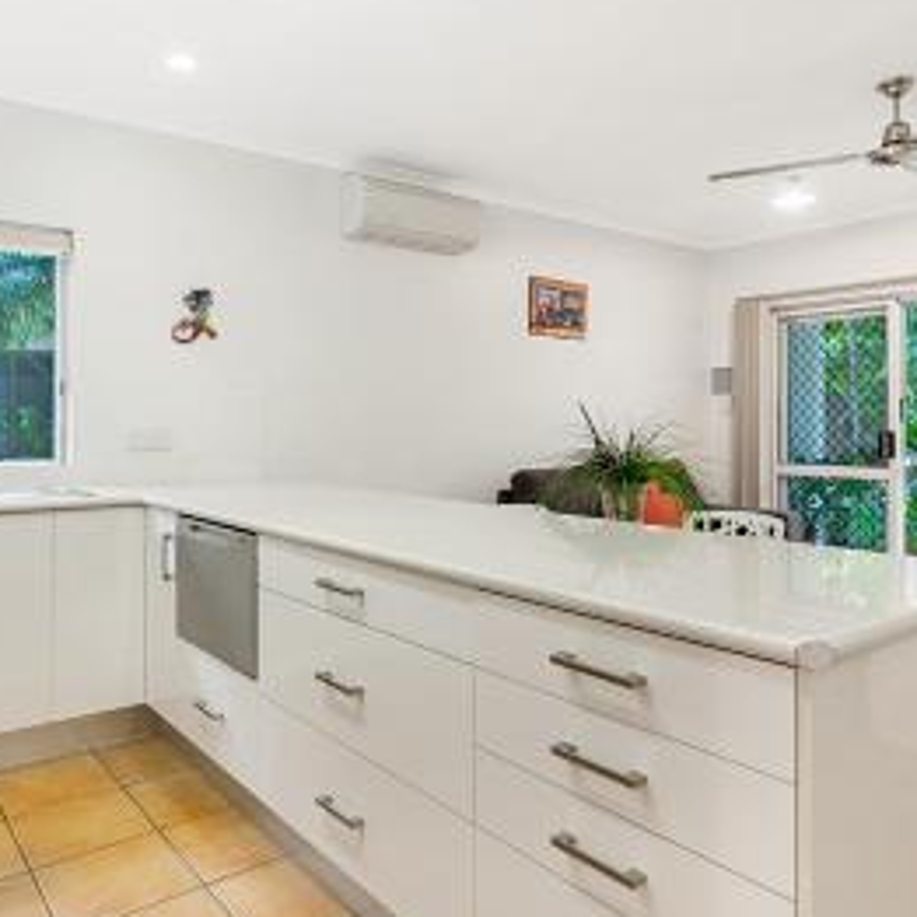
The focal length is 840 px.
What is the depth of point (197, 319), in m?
3.553
